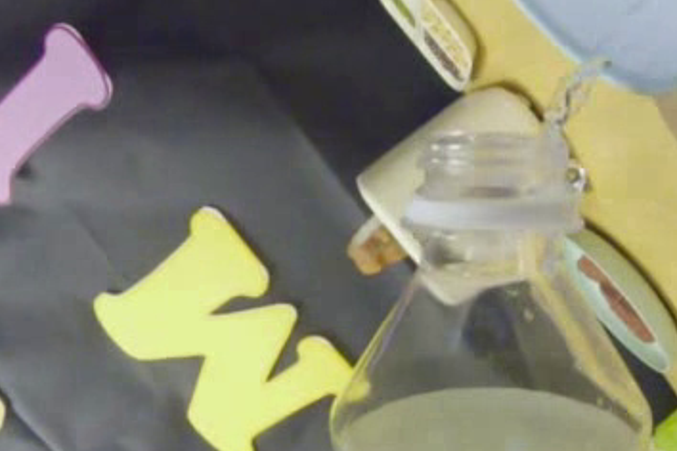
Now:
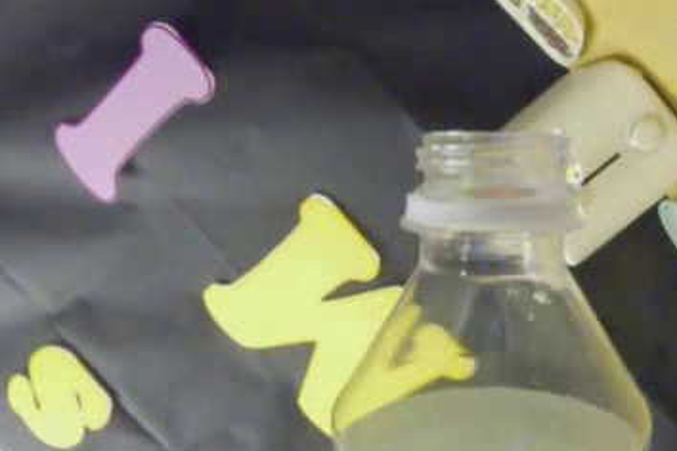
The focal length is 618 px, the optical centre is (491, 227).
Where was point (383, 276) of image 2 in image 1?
[271, 292]
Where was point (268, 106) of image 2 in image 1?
[162, 115]
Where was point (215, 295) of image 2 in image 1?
[105, 304]
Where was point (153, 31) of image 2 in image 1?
[57, 33]
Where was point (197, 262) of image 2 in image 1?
[89, 270]
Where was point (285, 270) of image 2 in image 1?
[175, 282]
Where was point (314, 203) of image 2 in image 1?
[205, 216]
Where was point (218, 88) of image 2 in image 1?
[116, 95]
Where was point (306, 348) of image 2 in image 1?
[195, 362]
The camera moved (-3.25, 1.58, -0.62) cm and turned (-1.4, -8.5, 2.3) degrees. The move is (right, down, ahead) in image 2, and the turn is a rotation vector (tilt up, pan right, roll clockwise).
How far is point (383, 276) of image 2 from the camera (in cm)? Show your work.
In image 1: (271, 292)
Lens distortion: too large to triangulate
Estimated depth ≈ 84.3 cm
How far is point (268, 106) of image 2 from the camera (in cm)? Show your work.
In image 1: (162, 115)
Lens distortion: too large to triangulate
Estimated depth ≈ 78.4 cm
